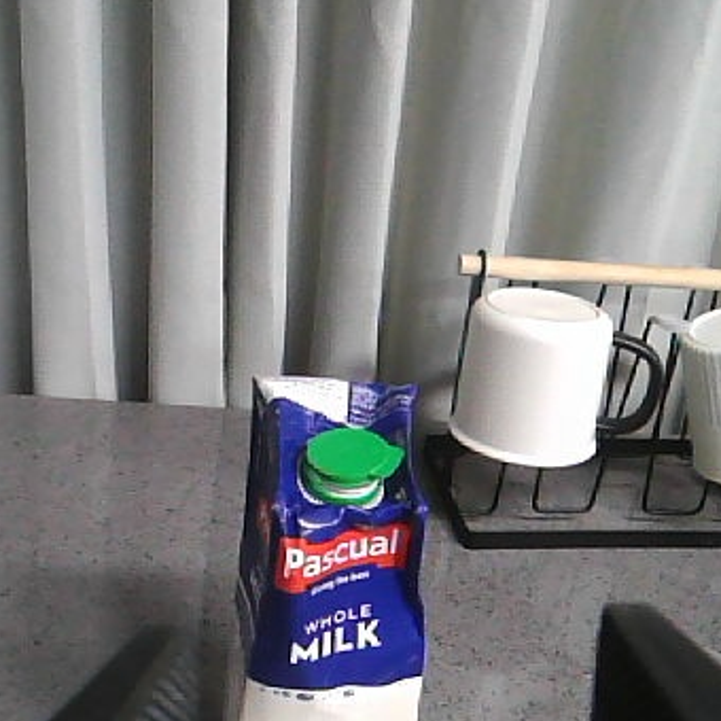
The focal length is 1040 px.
Quick one: is the green cap seen at (350, 461) under 55 millimeters wide? Yes or no?
Answer:
yes
How far away does the green cap seen at (350, 461) sit from the point where this was shot (millimeters)? No need to be exact.
Answer:
372
